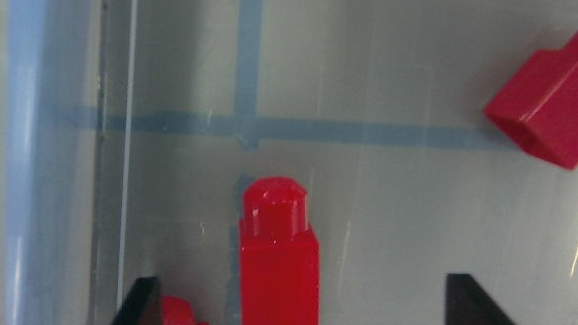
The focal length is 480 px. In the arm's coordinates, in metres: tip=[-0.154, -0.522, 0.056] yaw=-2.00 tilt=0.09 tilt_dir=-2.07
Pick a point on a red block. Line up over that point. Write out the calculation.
Red block: pixel (279, 252)
Going straight down, the gripper lands at: (291, 259)
Gap right in the picture ≈ -0.005 m
Gap up in the picture ≈ 0.003 m
Picture right, in the arm's axes = (cos(yaw), sin(yaw)) = (cos(-2.00), sin(-2.00)) = (-0.416, -0.909)
Picture up, in the arm's axes = (-sin(yaw), cos(yaw)) = (0.909, -0.416)
Move = gap right · picture right + gap up · picture up = -0.005 · (-0.416, -0.909) + 0.003 · (0.909, -0.416) = (0.005, 0.003) m
Target = tip + move = (-0.154, -0.522) + (0.005, 0.003) = (-0.149, -0.519) m
Distance to move = √(0.005² + 0.003²) = 0.006 m
Lined up already (within 0.02 m)? 0.006 < 0.02, so yes
